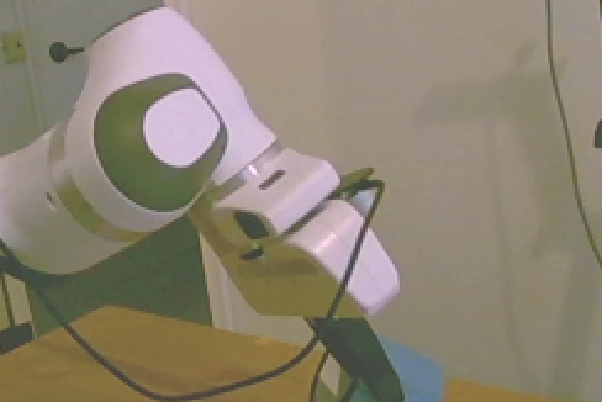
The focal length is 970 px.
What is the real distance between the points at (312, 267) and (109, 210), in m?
0.153
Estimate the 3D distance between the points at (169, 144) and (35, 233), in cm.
11.4
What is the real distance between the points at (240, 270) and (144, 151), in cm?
22.1
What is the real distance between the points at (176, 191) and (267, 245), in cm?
9.8
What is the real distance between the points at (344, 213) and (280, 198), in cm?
4.4
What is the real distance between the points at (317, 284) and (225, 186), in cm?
9.4
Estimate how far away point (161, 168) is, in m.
0.598
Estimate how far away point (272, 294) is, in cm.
75.8
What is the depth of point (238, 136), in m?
0.680
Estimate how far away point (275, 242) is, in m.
0.665
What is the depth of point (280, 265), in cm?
71.6
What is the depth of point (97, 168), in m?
0.591
